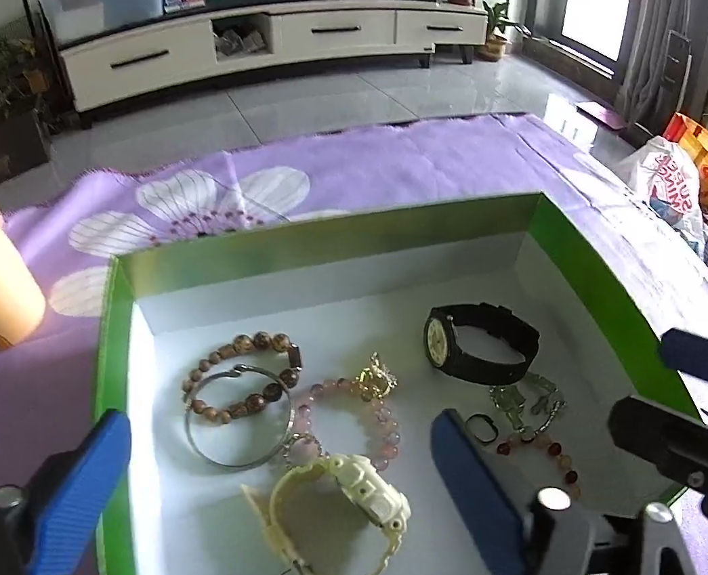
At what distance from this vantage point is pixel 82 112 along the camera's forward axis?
1317mm

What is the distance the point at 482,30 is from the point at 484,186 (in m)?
2.052

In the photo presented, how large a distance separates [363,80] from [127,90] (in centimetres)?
102.0

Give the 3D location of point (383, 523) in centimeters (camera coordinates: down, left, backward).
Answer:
(9.7, -1.6, -15.4)

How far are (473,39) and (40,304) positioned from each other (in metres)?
2.316

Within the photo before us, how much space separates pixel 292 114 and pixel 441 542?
1509 millimetres

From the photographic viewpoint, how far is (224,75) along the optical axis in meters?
1.546

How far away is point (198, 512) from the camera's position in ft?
0.579

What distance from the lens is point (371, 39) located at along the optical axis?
166.7cm

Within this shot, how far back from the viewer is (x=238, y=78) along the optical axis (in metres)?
1.589

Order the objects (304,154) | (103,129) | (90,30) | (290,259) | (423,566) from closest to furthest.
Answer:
(423,566) < (290,259) < (304,154) < (90,30) < (103,129)

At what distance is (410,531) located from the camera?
181mm

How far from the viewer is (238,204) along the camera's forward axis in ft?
1.136

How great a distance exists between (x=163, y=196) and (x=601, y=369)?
37.9 cm

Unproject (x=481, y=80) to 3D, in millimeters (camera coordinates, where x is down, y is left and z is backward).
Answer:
(-1063, -702, -1912)

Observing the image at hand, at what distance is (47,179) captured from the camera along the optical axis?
1.147 m

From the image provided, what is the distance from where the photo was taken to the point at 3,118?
104.9 cm

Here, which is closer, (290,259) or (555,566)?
(555,566)

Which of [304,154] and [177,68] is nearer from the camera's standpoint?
[304,154]

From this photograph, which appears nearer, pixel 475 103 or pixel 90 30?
pixel 90 30

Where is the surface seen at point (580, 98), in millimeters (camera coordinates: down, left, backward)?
(-1084, -1377, -1998)

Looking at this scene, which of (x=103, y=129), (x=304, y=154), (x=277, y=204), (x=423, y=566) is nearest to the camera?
(x=423, y=566)

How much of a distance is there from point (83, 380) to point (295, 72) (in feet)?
5.913
